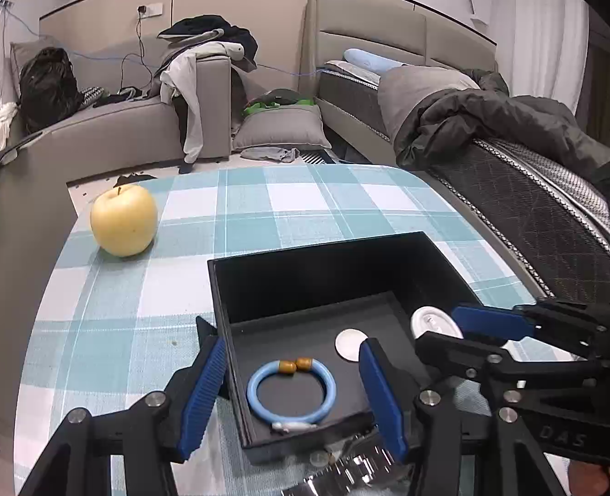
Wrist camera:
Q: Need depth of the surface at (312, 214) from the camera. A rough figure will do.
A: 0.35 metres
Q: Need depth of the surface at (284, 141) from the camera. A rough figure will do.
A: 1.31 metres
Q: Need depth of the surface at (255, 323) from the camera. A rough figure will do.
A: 0.22 metres
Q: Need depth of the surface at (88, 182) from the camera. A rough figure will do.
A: 1.08 metres
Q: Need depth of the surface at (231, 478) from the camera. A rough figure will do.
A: 0.13 metres
